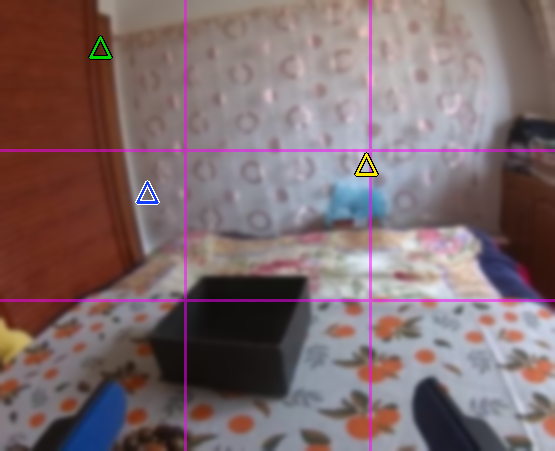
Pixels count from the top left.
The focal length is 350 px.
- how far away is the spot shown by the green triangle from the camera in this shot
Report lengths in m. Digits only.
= 1.25
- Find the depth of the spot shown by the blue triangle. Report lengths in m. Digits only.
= 2.39
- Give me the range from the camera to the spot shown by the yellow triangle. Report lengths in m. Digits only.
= 2.15
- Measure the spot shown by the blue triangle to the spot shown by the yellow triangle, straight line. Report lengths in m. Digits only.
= 1.50
